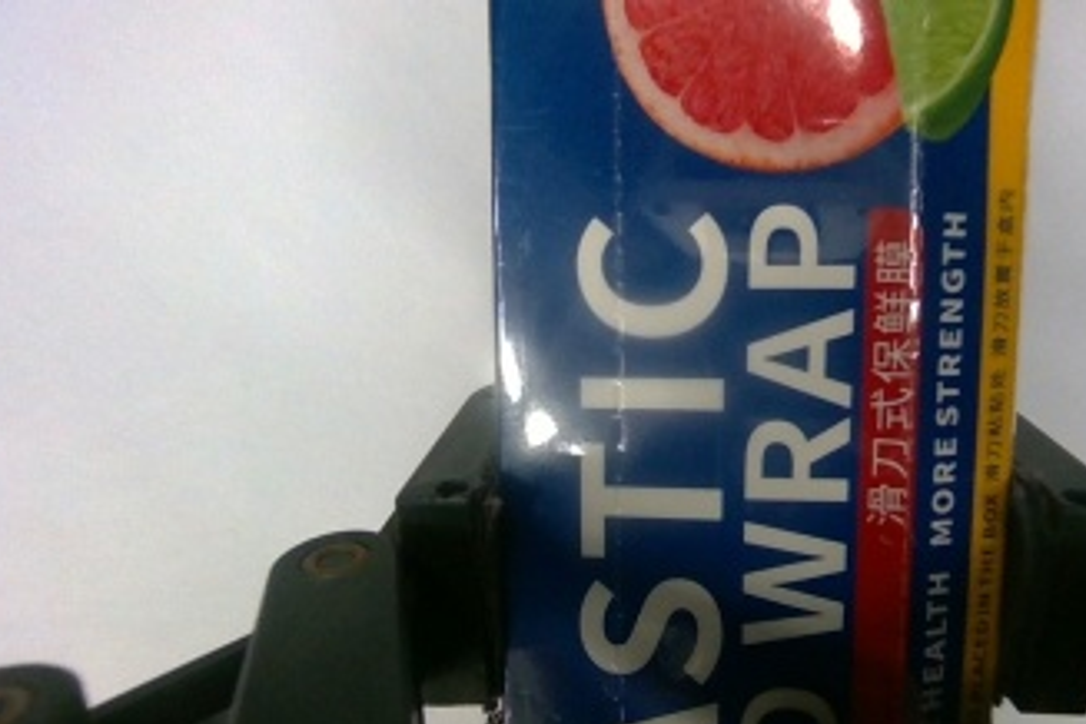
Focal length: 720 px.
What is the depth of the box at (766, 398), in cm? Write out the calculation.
Actual size: about 4.5 cm
Opposite edges: (499, 398), (1011, 398)
Size in the image = 1011 - 499 = 512 px
Distance from the camera = focal length * actual size / size in the image = 720 * 4.5 / 512 = 6.3 cm
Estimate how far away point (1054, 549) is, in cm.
6.4
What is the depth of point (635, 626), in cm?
6.5
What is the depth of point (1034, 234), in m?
0.167
